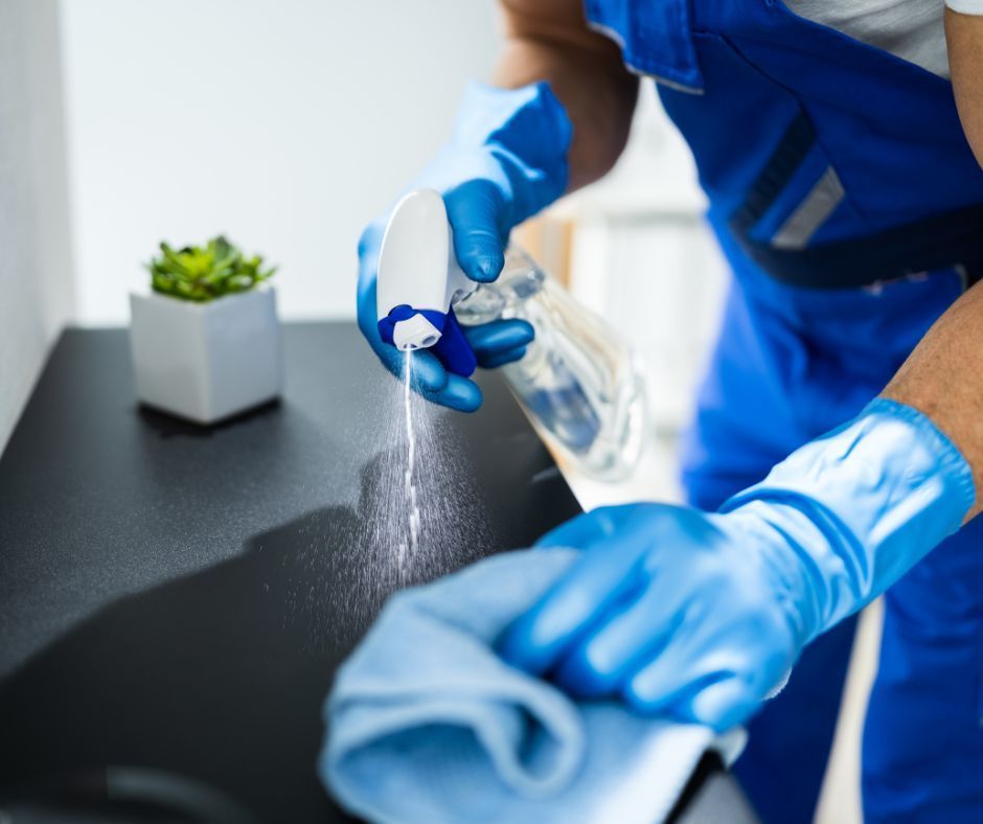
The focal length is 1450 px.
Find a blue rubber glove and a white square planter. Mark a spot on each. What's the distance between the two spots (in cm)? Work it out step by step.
Blue rubber glove: pixel (743, 571), depth ≈ 64.2 cm
White square planter: pixel (206, 353), depth ≈ 83.7 cm
Offset in the image plane ≈ 29.4 cm
Depth offset = 83.7 − 64.2 = 19.5 cm
Total distance = √(offset in the image plane² + depth offset²) = √(29.4² + 19.5²) = 35.3 cm
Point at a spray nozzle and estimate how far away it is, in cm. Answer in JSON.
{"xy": [421, 281], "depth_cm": 75.7}
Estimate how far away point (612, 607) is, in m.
0.63
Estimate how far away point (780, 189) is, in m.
0.94
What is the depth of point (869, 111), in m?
0.85
